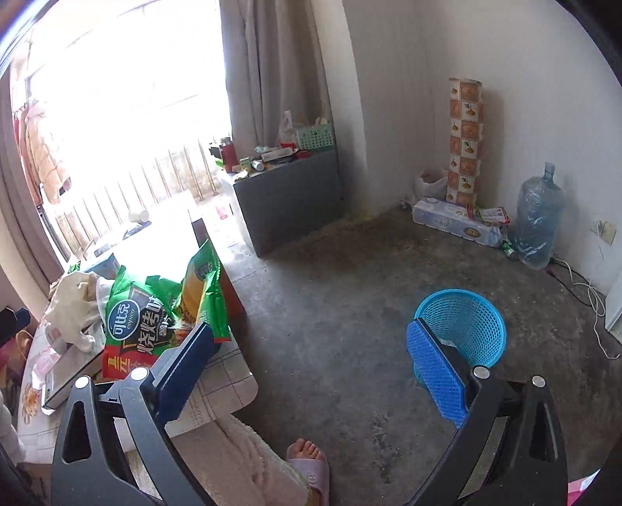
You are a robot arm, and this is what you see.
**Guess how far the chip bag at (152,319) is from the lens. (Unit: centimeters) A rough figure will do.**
24cm

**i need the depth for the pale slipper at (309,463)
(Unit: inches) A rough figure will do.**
16in

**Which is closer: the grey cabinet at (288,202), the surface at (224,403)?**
the surface at (224,403)

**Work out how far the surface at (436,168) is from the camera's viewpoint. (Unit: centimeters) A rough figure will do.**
135cm

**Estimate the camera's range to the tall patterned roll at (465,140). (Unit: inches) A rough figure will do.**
35in

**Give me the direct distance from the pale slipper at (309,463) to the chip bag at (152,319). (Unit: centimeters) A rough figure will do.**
49cm

